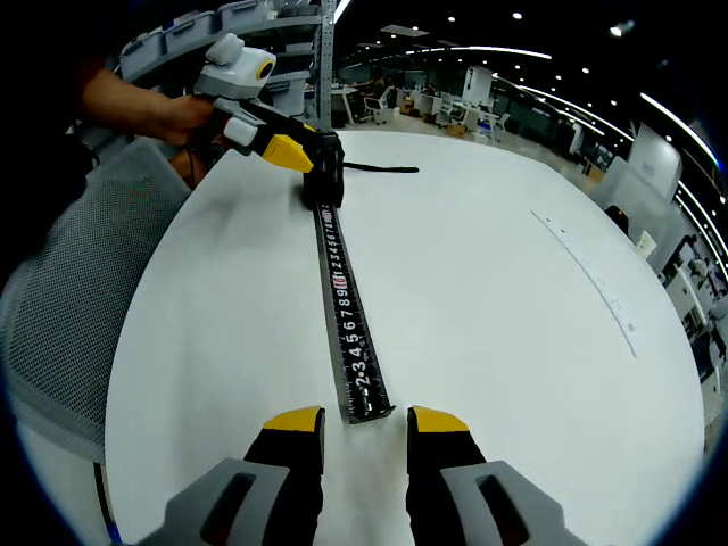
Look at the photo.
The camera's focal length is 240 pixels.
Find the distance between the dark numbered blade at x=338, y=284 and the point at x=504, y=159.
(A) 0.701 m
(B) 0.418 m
A
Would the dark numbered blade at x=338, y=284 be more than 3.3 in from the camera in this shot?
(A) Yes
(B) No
A
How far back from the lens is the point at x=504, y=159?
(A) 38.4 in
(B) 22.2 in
B
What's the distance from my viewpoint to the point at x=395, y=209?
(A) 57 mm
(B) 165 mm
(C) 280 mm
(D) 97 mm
C
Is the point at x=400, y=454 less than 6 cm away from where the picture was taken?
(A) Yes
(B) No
B
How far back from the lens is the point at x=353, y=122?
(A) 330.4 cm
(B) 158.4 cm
A
